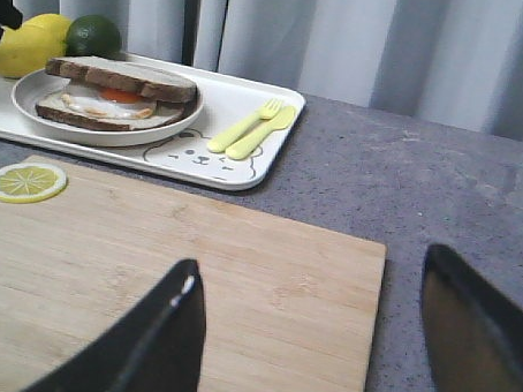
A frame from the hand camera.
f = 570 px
<question>Camera-to-cutting board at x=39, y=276 range? (in m) Digits only.</question>
<answer>0.381</answer>
